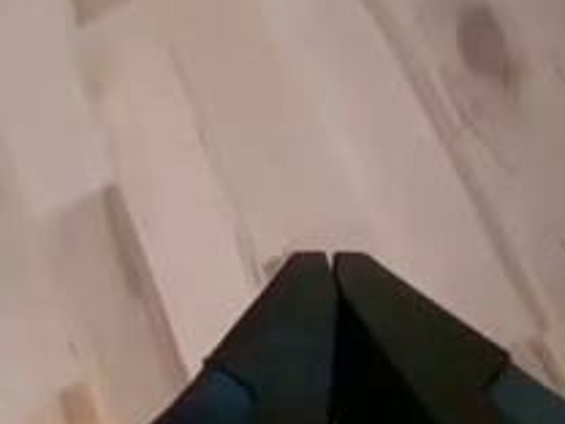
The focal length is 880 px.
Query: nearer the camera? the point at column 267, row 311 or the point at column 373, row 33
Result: Closer: the point at column 267, row 311
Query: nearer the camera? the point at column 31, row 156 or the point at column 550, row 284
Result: Closer: the point at column 550, row 284
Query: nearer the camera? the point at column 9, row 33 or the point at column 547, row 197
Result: Closer: the point at column 547, row 197
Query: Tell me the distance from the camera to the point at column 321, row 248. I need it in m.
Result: 0.338 metres, roughly.
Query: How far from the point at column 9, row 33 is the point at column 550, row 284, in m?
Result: About 0.252 metres.
